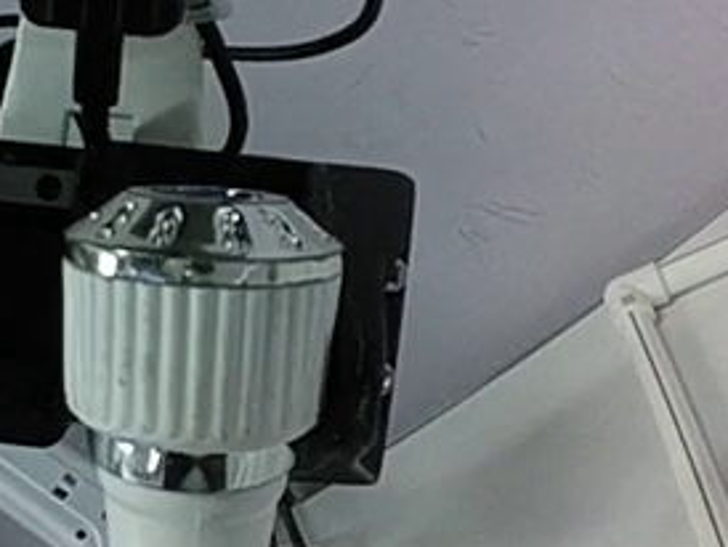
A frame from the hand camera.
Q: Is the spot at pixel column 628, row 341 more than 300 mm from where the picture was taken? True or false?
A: True.
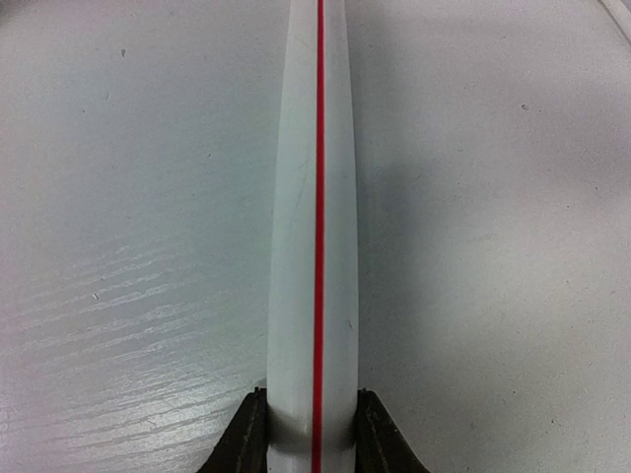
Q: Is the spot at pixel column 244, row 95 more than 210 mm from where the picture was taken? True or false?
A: False.
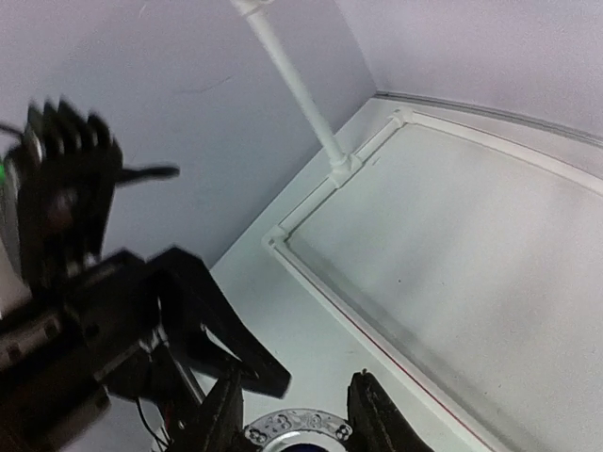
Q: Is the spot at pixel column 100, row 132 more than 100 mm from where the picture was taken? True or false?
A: False.
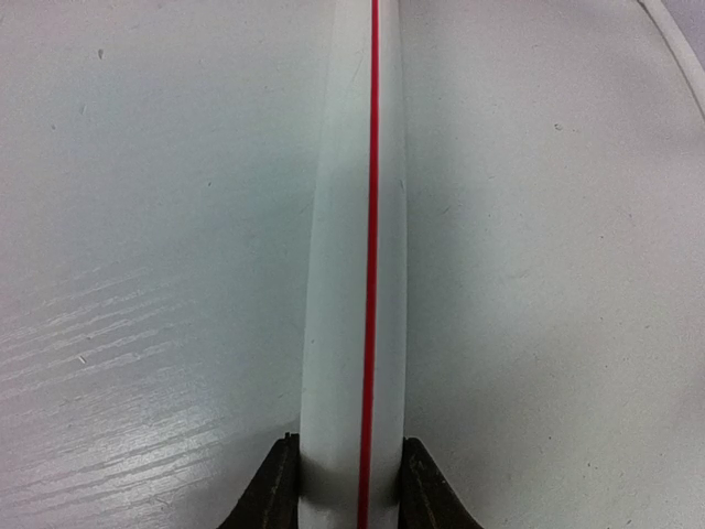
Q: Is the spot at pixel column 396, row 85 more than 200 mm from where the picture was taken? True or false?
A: False.
